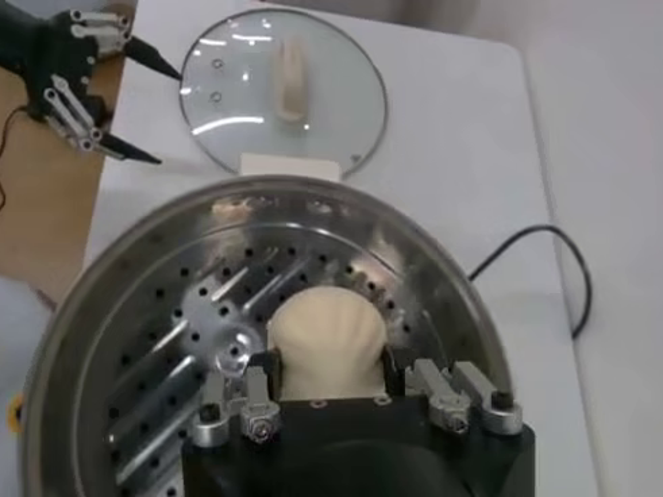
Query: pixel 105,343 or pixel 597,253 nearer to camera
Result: pixel 105,343
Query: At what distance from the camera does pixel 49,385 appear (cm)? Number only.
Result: 25.0
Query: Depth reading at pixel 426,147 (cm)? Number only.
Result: 62.8
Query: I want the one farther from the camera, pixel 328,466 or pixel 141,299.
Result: pixel 141,299
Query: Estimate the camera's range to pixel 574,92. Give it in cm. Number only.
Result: 62.2
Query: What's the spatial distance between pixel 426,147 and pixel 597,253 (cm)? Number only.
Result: 25.3
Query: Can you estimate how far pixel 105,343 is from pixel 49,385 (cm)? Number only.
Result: 7.0
